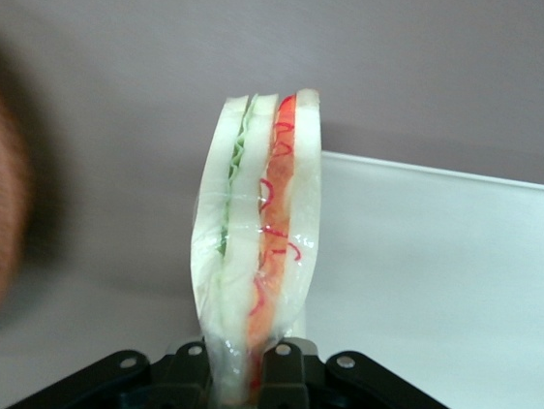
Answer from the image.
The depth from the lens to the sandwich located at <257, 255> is 14 cm.
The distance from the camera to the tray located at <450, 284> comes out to 29 cm.
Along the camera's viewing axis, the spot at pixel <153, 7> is 26 cm out.
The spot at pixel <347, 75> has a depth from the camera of 26 cm.
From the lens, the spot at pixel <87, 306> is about 32 cm away.
